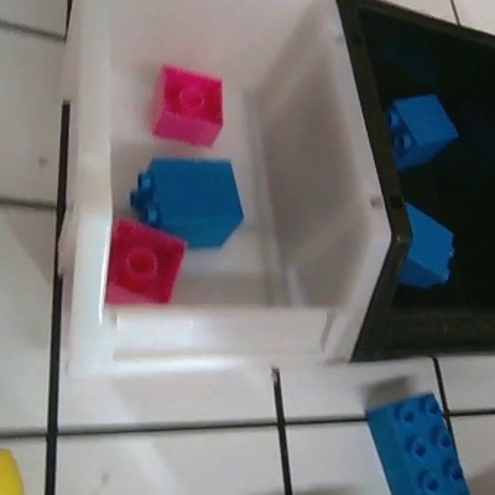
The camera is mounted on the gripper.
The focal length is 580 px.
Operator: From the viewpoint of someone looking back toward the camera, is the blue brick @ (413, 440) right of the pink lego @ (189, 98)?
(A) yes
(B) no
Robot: B
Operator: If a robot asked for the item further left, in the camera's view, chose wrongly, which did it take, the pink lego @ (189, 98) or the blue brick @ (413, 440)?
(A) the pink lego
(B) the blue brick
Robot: B
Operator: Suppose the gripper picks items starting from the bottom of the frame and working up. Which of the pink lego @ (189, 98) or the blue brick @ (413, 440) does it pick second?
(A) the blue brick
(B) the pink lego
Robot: B
